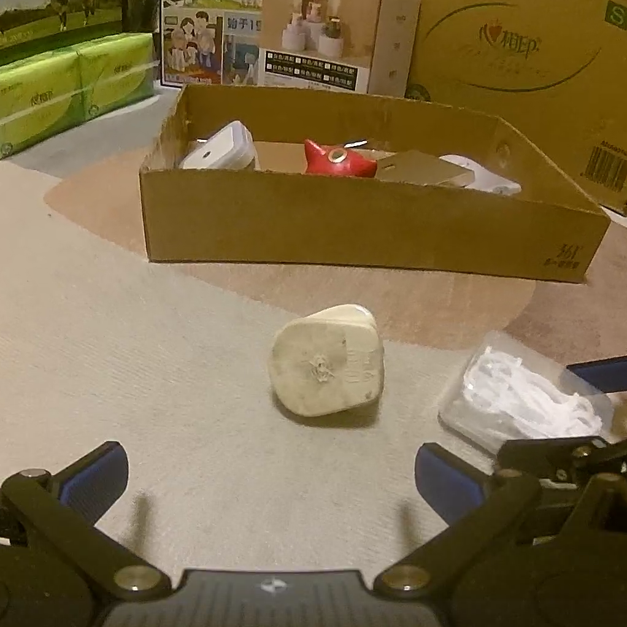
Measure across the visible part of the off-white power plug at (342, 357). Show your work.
Actual size: about 5.1 cm
Edge pixels: (269, 375), (383, 348)
Apparent size = sqrt((383 - 269)^2 + (375 - 348)^2) = 117 px
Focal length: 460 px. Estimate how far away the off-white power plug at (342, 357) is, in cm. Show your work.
Depth = focal length * actual size / apparent size = 460 * 5.1 / 117 = 20.1 cm
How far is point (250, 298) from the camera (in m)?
0.27
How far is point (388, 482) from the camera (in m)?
0.19
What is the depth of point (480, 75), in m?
0.43
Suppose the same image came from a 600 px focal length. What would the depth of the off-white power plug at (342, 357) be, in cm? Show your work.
Depth = focal length * actual size / apparent size = 600 * 5.1 / 117 = 26.2 cm
